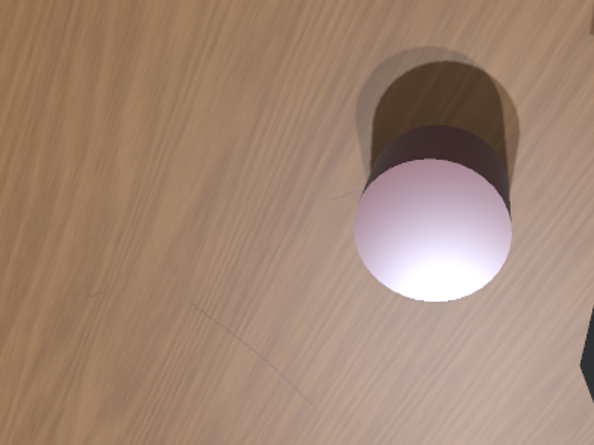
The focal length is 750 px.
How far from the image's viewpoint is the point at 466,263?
16.8 cm

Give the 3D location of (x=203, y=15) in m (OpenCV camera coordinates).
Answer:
(-0.022, -0.050, 0.183)

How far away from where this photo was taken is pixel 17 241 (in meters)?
0.225

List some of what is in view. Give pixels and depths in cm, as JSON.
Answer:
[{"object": "cylinder", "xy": [435, 214], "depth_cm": 16.4}]

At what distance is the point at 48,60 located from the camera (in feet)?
0.650

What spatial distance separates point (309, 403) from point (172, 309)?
50 millimetres

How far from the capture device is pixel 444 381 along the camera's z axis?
8.31 inches

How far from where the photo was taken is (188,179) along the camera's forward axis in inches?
7.99

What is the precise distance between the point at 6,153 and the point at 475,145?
12.8cm

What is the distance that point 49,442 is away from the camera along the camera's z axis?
258 millimetres

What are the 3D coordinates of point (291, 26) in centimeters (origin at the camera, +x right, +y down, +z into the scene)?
(-0.1, -4.7, 17.9)

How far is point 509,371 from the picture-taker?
8.06 inches

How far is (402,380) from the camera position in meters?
0.214

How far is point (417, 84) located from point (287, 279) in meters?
0.066

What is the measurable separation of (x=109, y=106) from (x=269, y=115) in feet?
0.142
